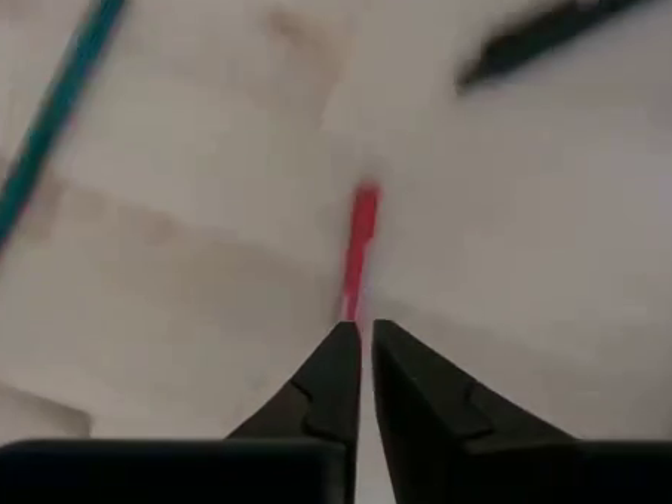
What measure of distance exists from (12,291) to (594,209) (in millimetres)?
216

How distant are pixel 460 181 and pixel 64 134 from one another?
0.446 ft

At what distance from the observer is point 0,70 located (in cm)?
15.2

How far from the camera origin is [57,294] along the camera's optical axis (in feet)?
0.58

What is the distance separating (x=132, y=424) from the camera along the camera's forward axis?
0.649 feet

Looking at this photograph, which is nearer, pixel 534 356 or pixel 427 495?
pixel 427 495

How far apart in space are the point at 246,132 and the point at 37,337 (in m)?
0.12

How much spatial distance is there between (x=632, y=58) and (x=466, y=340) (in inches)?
4.29

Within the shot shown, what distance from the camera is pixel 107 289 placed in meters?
0.18

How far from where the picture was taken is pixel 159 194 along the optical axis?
16.7 centimetres

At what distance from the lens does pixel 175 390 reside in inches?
7.58

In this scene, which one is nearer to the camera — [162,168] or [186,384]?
[162,168]

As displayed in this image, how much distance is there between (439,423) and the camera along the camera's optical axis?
0.06 metres

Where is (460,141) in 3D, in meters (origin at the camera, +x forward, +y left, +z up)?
(0.162, -0.041, 0.037)

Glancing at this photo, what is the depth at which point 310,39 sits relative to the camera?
0.15m

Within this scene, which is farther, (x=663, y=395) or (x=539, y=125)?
(x=663, y=395)

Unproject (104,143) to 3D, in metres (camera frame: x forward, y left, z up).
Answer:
(0.161, 0.079, 0.037)
